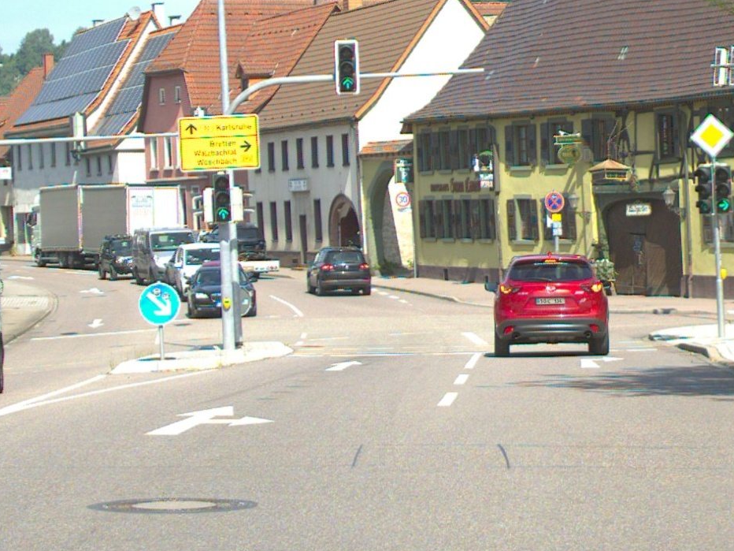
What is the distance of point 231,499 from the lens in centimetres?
1483

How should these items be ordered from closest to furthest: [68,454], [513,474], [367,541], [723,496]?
[367,541], [723,496], [513,474], [68,454]

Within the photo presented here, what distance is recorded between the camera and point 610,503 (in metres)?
14.1

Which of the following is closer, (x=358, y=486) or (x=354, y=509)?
(x=354, y=509)

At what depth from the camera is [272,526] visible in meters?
13.2

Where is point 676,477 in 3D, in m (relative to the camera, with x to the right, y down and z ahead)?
(1.83, 1.18, 15.96)

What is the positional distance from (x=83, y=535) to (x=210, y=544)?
0.79 metres

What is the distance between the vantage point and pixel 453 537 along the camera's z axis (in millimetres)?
12647

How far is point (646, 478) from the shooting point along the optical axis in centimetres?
1558

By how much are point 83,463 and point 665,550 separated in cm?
624

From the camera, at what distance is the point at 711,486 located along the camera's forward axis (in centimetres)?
1516

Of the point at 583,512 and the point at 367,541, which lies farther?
the point at 583,512

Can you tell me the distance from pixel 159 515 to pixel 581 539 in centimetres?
234

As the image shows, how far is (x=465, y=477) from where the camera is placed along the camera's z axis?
51.6 ft

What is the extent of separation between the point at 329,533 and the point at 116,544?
1.05 metres

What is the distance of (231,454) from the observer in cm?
1797

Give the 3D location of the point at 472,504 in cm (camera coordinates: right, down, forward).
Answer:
(55, 118, 1405)

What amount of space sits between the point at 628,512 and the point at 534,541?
152 cm

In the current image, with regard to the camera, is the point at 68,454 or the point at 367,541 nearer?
the point at 367,541

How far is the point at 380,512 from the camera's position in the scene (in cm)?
1358

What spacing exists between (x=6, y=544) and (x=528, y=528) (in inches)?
96.5

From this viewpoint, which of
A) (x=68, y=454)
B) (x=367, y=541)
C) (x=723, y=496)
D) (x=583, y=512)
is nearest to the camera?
(x=367, y=541)

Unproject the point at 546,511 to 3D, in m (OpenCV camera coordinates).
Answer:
(0.89, 1.17, 13.47)
